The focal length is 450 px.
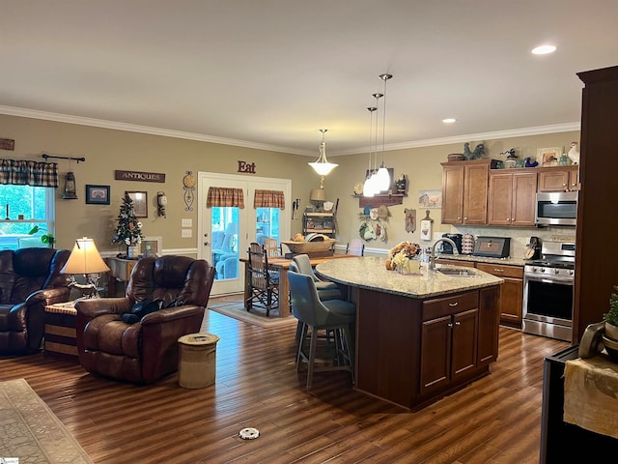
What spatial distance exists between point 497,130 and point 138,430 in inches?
229

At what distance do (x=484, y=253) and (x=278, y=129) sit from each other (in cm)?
348

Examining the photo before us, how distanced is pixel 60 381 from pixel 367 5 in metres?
3.74

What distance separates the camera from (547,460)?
1786 mm

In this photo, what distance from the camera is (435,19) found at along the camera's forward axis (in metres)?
2.79

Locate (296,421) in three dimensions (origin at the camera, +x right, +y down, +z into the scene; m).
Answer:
(-0.08, 1.34, 3.15)

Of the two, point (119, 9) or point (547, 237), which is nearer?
point (119, 9)

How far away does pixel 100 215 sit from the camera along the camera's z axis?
6.24m

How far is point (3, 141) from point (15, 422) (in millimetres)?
3799

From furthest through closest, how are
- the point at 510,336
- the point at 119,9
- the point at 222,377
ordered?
the point at 510,336 → the point at 222,377 → the point at 119,9

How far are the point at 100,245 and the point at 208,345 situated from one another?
3.40 meters

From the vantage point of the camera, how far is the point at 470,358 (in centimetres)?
382

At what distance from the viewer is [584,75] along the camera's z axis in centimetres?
205

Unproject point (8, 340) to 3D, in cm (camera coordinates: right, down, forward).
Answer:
(-289, 104, 430)

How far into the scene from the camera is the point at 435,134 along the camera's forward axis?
6754mm

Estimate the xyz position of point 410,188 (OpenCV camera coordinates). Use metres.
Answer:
(1.73, -0.73, 7.57)

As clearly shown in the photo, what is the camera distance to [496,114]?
532 cm

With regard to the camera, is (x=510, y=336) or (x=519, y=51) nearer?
(x=519, y=51)

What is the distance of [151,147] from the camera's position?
6.71m

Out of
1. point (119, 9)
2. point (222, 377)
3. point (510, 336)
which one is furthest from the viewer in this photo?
point (510, 336)

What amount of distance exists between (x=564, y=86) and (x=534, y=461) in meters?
3.24

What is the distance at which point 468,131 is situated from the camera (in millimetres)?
6469
